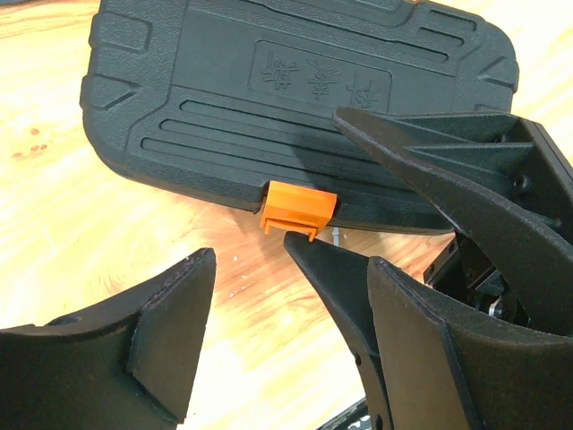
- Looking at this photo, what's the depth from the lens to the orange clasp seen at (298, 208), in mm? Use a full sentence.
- In camera coordinates, the orange clasp seen at (298, 208) has a depth of 192 millimetres.
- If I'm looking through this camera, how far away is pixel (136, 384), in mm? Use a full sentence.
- The distance between the lens and pixel (136, 384) is 77 millimetres.
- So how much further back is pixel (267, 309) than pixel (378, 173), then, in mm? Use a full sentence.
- The depth of pixel (267, 309) minus the depth of pixel (378, 173) comes out to 55 millimetres.
